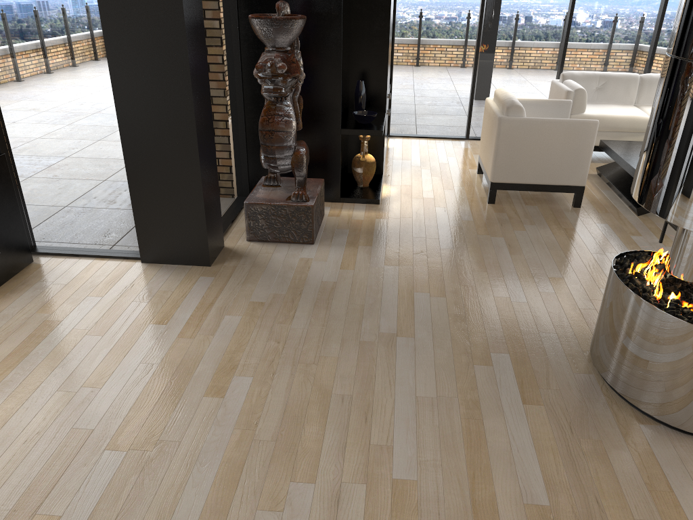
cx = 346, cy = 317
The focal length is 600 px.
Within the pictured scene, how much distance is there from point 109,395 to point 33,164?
201 centimetres

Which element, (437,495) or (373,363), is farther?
(373,363)

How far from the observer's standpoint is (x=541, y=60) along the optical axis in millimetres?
6963

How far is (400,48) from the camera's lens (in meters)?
7.03

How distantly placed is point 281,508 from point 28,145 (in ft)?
10.0

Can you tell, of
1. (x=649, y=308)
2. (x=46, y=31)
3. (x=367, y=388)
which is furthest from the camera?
(x=46, y=31)

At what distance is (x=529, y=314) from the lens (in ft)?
11.7

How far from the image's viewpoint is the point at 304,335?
10.9 ft

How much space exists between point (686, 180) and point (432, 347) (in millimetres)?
1432

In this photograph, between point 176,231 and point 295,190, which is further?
point 295,190

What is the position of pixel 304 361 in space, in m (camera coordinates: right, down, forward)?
(-0.22, 0.23, 3.10)

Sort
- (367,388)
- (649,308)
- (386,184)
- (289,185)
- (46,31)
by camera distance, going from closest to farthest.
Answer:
1. (649,308)
2. (367,388)
3. (46,31)
4. (289,185)
5. (386,184)

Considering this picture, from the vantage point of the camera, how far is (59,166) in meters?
3.93

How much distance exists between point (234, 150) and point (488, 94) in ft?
12.2

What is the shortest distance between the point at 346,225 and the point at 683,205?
110 inches

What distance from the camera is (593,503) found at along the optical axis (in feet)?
7.52

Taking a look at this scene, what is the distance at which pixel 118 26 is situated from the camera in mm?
3384

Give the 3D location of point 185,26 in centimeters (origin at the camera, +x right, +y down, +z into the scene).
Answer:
(-90, -163, 335)

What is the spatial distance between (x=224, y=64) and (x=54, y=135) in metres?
1.39

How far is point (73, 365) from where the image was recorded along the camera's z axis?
3.03m

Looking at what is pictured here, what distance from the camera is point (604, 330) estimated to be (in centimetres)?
295

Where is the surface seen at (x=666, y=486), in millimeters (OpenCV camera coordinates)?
(1271, 672, 2374)

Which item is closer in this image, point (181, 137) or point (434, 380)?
point (434, 380)
